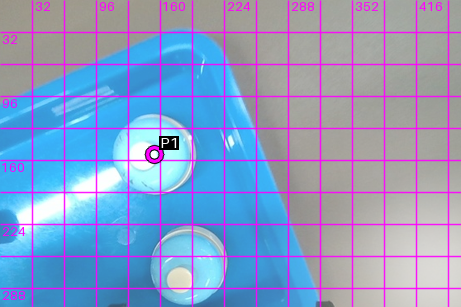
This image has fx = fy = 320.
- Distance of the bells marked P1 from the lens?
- Around 22.9 centimeters.
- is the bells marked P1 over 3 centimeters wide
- Yes.
